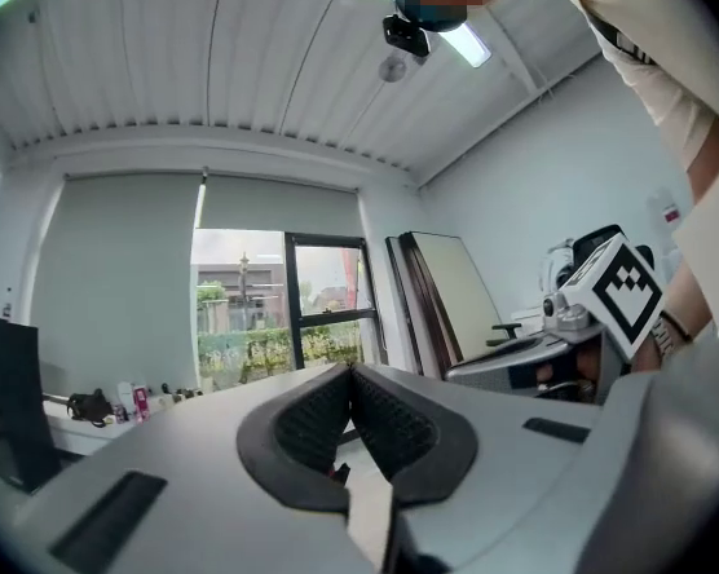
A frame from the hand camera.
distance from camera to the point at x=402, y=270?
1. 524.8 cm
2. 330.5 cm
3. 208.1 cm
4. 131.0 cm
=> 3
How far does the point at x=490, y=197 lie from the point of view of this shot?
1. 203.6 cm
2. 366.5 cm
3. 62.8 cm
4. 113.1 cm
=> 1
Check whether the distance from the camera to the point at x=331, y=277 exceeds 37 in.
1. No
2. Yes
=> 2
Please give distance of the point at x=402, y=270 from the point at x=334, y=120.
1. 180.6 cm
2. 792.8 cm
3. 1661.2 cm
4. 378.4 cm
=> 1
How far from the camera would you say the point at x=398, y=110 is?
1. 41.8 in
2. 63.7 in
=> 2
